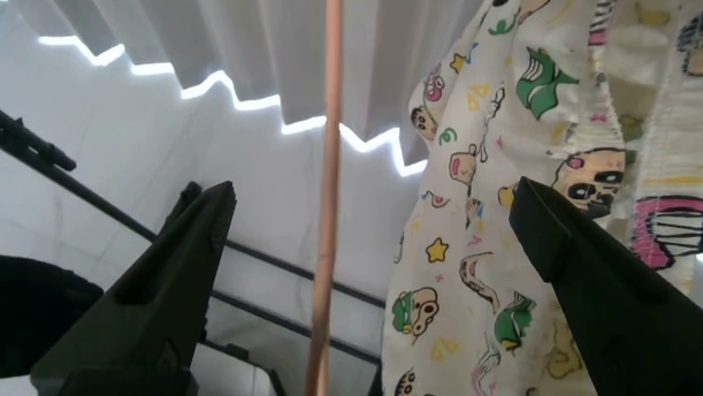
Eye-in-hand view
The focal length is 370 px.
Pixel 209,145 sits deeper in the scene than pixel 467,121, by 0.880m.
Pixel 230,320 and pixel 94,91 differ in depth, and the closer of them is pixel 230,320.
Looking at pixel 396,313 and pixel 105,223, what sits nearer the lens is pixel 396,313.
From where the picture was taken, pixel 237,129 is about 1.212m away.
